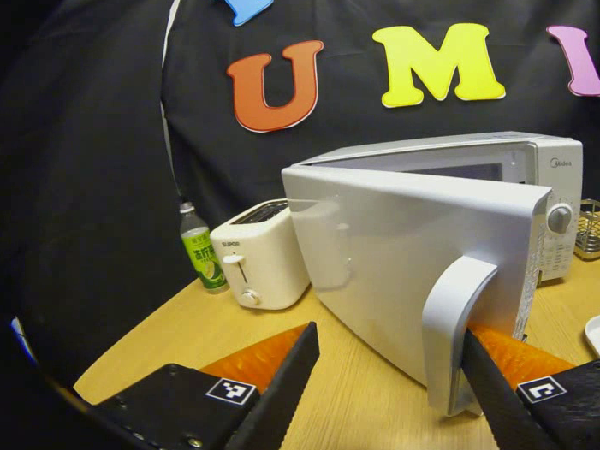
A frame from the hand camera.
**What's the z-distance of point (355,63) from the camera, in centimeters?**
59.2

**How far is the microwave door located at (395,254) from where the picture was taken, in centimeters?**
16.5

**Is it point (435,339) or point (579,322) that's closer to the camera?**
point (435,339)

**Which is nearer in depth, point (377,164) or point (477,370)?**
point (477,370)

**How far is point (355,63) located from the microwave door located at (395,254), in centimeters?**
65.8

**Between point (493,131) and point (555,192), which is nearer the lens?**
point (555,192)

